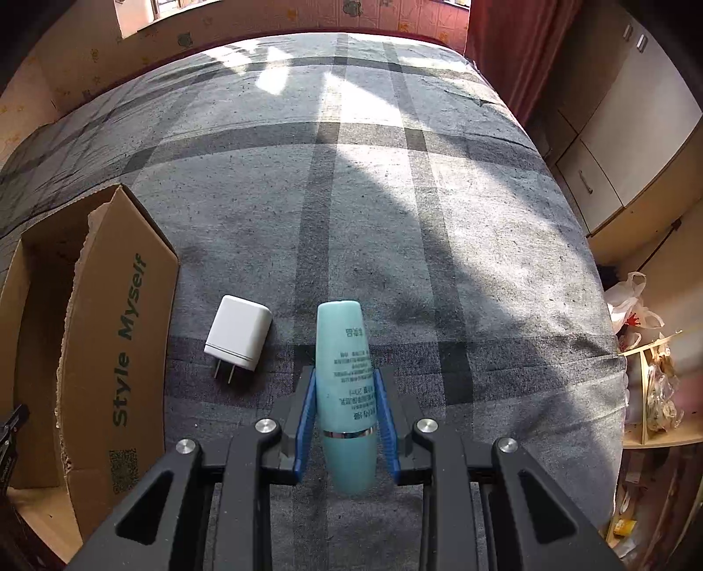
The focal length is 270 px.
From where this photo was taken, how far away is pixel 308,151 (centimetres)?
I'd say 29.0 centimetres.

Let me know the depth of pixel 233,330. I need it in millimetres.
Depth: 192 millimetres.

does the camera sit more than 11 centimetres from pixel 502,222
yes

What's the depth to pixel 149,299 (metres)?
0.178 metres or so.

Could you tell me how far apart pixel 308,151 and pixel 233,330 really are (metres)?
It comes to 0.232 metres.

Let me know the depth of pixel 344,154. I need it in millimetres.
Around 290 millimetres.

